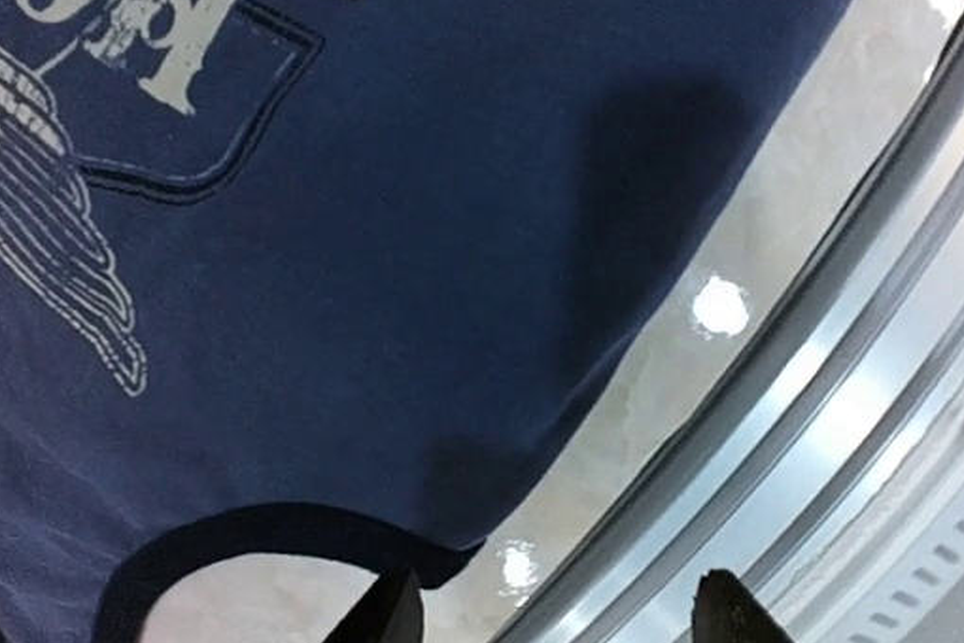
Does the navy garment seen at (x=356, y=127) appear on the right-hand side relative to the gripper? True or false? false
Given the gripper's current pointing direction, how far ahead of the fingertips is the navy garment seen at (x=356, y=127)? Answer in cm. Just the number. 6.9
